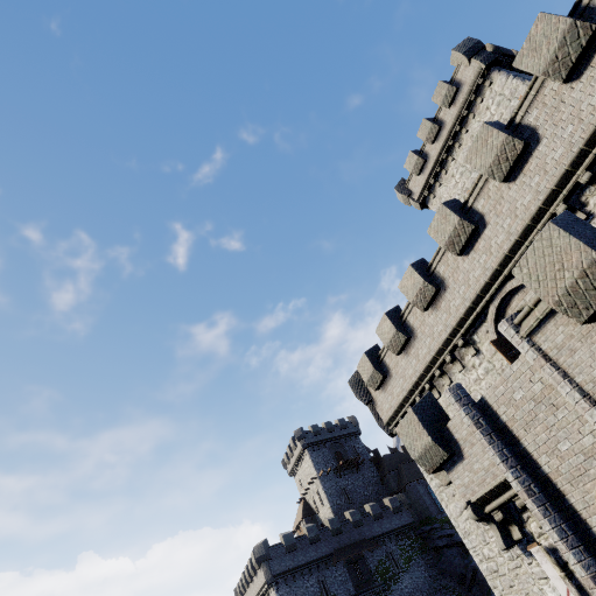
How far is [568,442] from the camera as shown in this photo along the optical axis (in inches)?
345

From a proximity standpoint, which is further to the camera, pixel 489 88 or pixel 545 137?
pixel 489 88

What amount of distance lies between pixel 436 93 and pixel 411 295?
1989cm

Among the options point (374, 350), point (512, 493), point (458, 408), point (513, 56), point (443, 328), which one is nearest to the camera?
point (512, 493)

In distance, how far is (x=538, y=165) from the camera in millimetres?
12319

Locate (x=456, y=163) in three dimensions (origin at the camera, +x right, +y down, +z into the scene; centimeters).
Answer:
(1191, -988, 2896)

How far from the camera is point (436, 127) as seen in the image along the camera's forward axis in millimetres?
29505

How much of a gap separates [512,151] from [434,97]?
64.8 ft

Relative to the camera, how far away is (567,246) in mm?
7690

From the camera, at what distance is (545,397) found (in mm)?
9228

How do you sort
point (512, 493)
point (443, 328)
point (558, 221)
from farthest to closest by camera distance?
1. point (443, 328)
2. point (512, 493)
3. point (558, 221)

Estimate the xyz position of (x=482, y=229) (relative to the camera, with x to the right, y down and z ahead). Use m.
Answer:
(6.88, -2.49, 14.25)

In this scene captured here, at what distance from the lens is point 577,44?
10.9m

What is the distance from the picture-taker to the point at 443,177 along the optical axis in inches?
1186

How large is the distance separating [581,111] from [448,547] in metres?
50.0

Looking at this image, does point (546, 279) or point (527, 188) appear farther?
point (527, 188)

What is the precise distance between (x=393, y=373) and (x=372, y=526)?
3555 centimetres

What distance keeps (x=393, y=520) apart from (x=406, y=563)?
471 centimetres

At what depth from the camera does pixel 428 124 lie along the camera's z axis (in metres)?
30.0

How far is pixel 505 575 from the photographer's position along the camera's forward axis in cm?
1424

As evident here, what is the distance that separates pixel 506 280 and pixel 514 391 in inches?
204

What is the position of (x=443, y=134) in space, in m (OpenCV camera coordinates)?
(11.03, -12.16, 29.33)

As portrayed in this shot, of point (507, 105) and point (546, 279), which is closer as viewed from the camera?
point (546, 279)
